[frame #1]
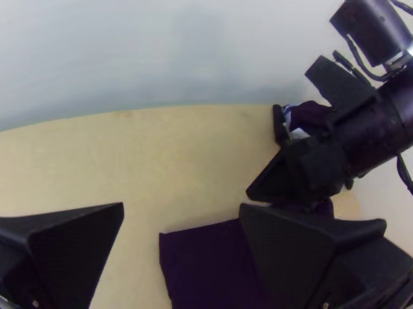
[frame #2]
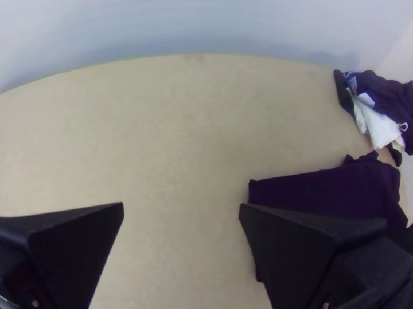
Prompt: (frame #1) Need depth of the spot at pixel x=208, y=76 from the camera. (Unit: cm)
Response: About 49 centimeters.

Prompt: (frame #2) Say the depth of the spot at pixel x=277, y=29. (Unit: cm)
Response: Looks like 40 centimeters.

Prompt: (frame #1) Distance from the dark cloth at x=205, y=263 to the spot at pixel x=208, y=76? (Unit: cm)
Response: I get 43 centimeters.

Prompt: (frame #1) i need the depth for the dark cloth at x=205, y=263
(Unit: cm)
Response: 27 centimeters, roughly.

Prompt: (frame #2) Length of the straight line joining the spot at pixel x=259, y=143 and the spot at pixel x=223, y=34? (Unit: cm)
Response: Estimated: 27 centimeters.

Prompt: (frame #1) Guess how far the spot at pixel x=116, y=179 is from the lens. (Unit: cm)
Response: Its depth is about 32 centimeters.

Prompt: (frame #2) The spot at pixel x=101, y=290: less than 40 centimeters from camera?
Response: yes

